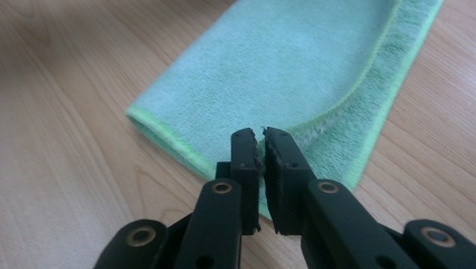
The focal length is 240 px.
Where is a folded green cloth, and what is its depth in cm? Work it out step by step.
Position in the image: (281, 73)
Endpoints: (140, 95), (396, 95)
Span in the image = 396 - 140 = 256 px
Actual span ≈ 16.7 cm
Distance = focal length × actual span / span in the image = 240 × 16.7 / 256 = 15.7 cm
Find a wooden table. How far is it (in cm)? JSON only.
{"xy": [69, 168], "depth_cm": 14.4}
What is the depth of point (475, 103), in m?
0.150
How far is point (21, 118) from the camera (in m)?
0.162
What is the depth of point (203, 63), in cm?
17.0
